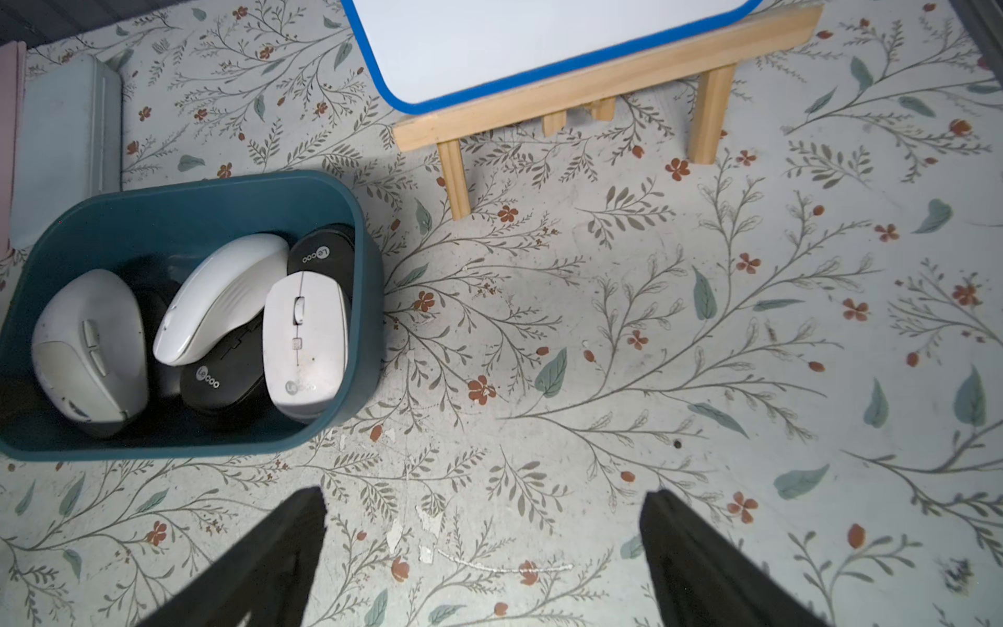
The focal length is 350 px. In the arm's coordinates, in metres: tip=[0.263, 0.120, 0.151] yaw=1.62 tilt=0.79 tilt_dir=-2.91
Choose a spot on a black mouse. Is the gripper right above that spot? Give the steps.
Black mouse: at (224, 390)
Spot straight below the gripper: (526, 461)
Error right in the image ≈ -0.191 m
Error up in the image ≈ 0.039 m
Image right, in the arm's axes = (cos(yaw), sin(yaw)) = (cos(1.62), sin(1.62)) = (-0.049, 0.999)
Image up, in the arm's axes = (-sin(yaw), cos(yaw)) = (-0.999, -0.049)
Move = error right * image right + error up * image up = -0.191 * (-0.049, 0.999) + 0.039 * (-0.999, -0.049) = (-0.030, -0.193) m
Goal = tip + move = (0.263, 0.120) + (-0.030, -0.193) = (0.233, -0.073) m
Length of the move = sqrt((-0.030)^2 + (-0.193)^2) = 0.195 m
Lined up (within 0.02 m)? 0.195 >= 0.02, so no
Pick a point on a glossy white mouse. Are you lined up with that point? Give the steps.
Glossy white mouse: at (89, 345)
Spot straight below the gripper: (526, 461)
Error right in the image ≈ -0.259 m
Error up in the image ≈ 0.062 m
Image right, in the arm's axes = (cos(yaw), sin(yaw)) = (cos(1.62), sin(1.62)) = (-0.049, 0.999)
Image up, in the arm's axes = (-sin(yaw), cos(yaw)) = (-0.999, -0.049)
Move = error right * image right + error up * image up = -0.259 * (-0.049, 0.999) + 0.062 * (-0.999, -0.049) = (-0.049, -0.262) m
Goal = tip + move = (0.263, 0.120) + (-0.049, -0.262) = (0.214, -0.142) m
Length of the move = sqrt((-0.049)^2 + (-0.262)^2) = 0.267 m
Lined up (within 0.02 m)? 0.267 >= 0.02, so no
